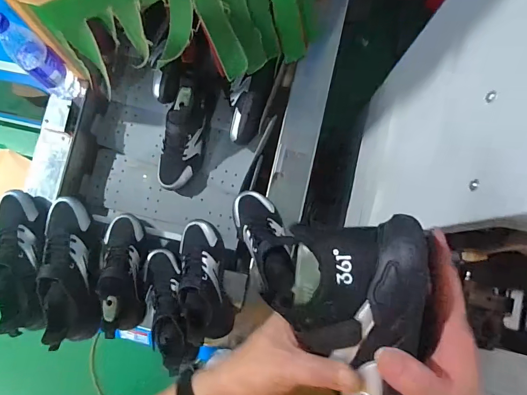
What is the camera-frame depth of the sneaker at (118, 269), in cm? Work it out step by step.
Edges: (121, 214), (121, 330)
Real span across the view ≈ 22.7 cm
Apparent span = 330 − 214 = 116 px
Focal length ≈ 370 px
Distance = focal length × real span ÷ apparent span = 370 × 22.7 ÷ 116 = 72.4 cm
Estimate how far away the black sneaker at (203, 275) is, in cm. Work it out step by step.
Edges: (193, 221), (212, 340)
Real span across the view ≈ 23.1 cm
Apparent span = √((212 − 193)² + (340 − 221)²) = 121 px
Distance = focal length × real span ÷ apparent span = 370 × 23.1 ÷ 121 = 70.6 cm
